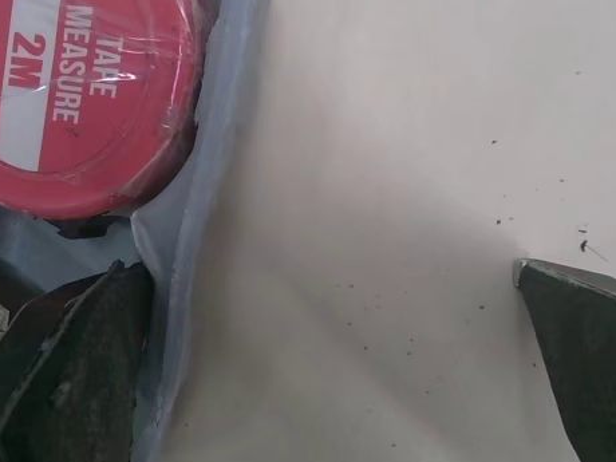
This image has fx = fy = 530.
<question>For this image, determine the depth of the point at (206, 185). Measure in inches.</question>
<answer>3.4 in</answer>
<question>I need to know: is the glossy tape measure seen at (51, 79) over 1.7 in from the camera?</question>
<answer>Yes</answer>
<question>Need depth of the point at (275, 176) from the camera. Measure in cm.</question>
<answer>10.7 cm</answer>
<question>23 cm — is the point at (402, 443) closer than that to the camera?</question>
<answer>Yes</answer>
